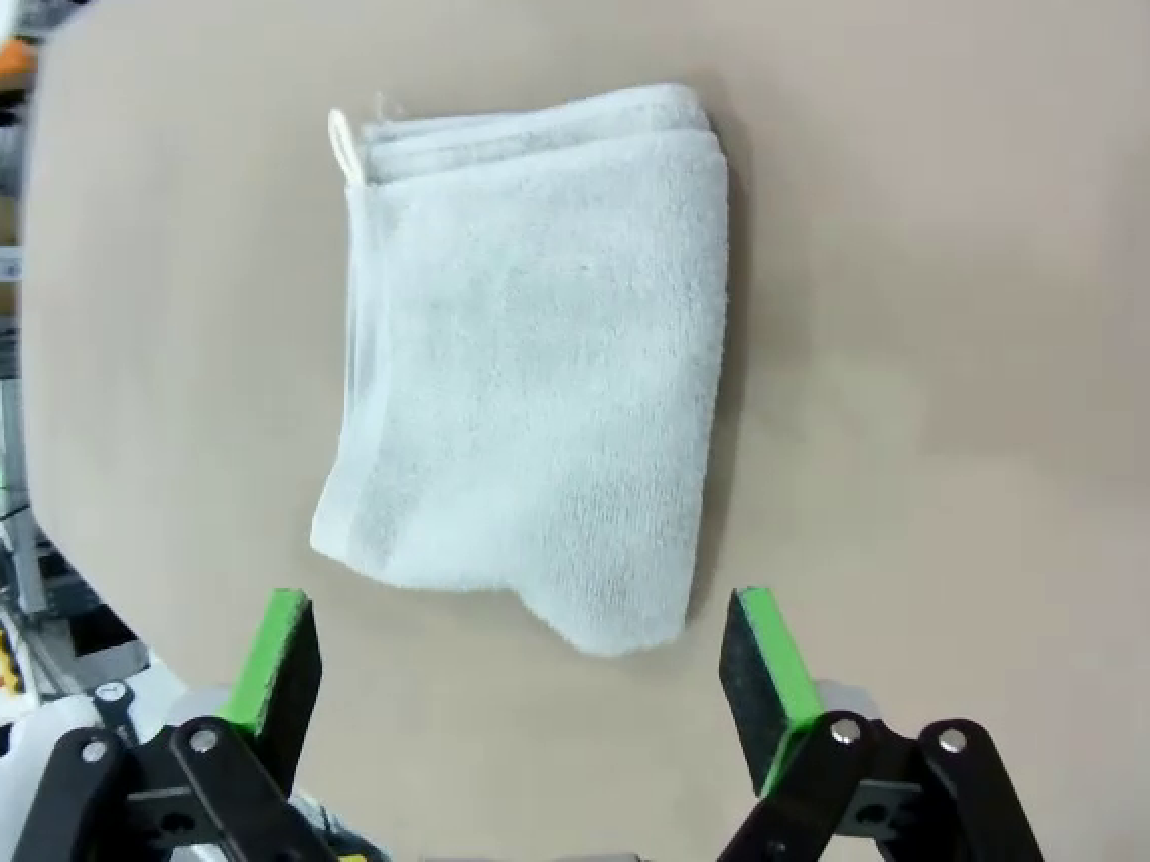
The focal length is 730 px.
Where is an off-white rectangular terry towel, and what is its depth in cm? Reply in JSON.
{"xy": [536, 299], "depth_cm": 25.3}
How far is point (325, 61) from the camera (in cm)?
34.4
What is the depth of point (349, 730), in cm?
37.9
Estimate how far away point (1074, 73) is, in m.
0.154
